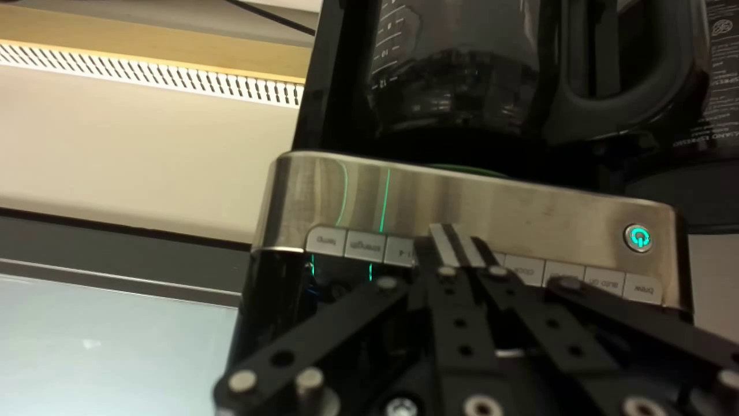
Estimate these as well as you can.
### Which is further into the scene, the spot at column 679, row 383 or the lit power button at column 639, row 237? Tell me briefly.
Farther: the lit power button at column 639, row 237

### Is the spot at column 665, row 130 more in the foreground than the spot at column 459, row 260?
No

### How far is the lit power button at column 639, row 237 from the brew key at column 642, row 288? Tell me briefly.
Just about 0.8 in.

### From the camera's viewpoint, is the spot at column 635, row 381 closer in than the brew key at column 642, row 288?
Yes

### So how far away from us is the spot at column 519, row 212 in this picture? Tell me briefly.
It's 7.1 in away.

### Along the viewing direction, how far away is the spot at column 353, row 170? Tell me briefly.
Roughly 7.4 in from the viewpoint.

